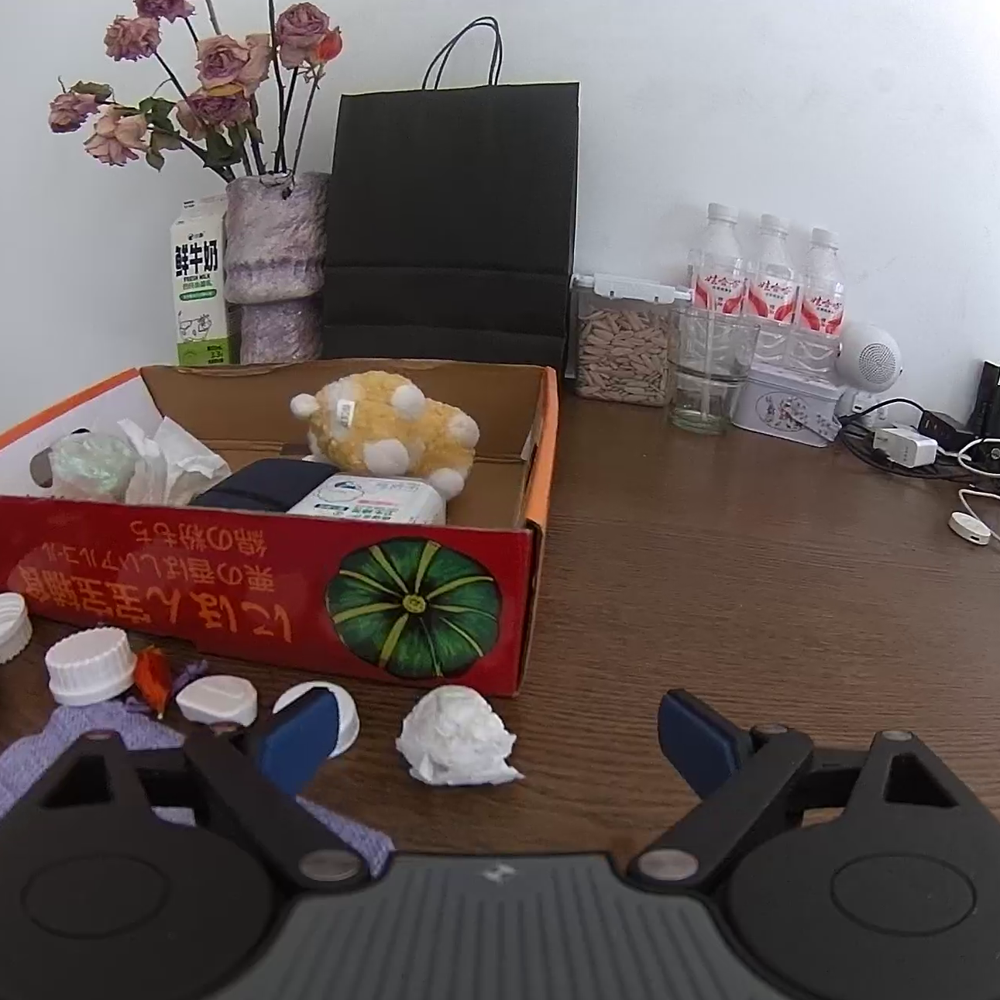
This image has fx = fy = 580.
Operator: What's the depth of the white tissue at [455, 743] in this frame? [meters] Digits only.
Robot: 0.167
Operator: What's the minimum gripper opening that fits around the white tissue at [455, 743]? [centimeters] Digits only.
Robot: 3.6
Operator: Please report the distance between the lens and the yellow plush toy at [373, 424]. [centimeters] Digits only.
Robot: 25.9
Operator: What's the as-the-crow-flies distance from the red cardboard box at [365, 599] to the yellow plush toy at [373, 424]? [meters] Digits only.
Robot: 0.105
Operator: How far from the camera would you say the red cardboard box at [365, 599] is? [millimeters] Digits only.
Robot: 188
